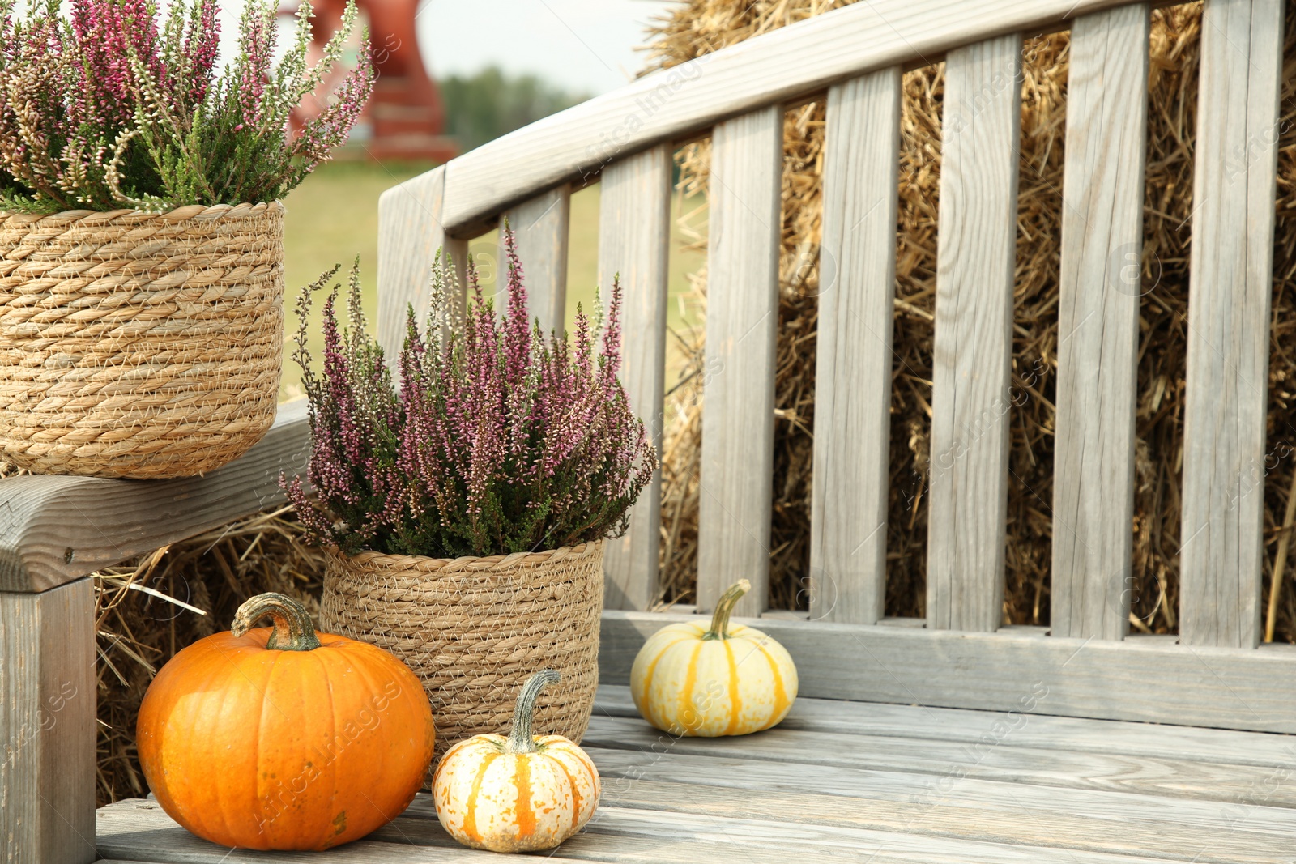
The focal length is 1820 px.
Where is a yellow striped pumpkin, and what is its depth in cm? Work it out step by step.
Location: (516, 784)
Edge pixels: (441, 822), (583, 751)
Apparent size = √((583 − 441)² + (822 − 751)²) = 159 px
Real size ≈ 8.8 cm
Distance from the camera = focal length × real size ÷ apparent size = 1820 × 8.8 ÷ 159 = 100.7 cm
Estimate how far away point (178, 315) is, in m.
0.977
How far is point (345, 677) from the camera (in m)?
1.011
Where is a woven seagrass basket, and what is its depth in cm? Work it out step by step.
Location: (479, 631)
Edge pixels: (326, 595), (598, 657)
Apparent size = √((598 − 326)² + (657 − 595)²) = 279 px
Real size ≈ 16.6 cm
Distance from the camera = focal length × real size ÷ apparent size = 1820 × 16.6 ÷ 279 = 108.3 cm
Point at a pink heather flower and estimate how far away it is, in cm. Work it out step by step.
Location: (471, 432)
Edge pixels: (315, 436), (645, 432)
Apparent size = √((645 − 315)² + (436 − 432)²) = 330 px
Real size ≈ 19.8 cm
Distance from the camera = focal length × real size ÷ apparent size = 1820 × 19.8 ÷ 330 = 109.2 cm
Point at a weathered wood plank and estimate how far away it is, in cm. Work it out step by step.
Location: (974, 334)
Edge pixels: (963, 624), (984, 44)
Apparent size = √((984 − 963)² + (624 − 44)²) = 580 px
Real size ≈ 38.8 cm
Distance from the camera = focal length × real size ÷ apparent size = 1820 × 38.8 ÷ 580 = 121.8 cm
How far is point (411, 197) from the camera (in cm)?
128.4
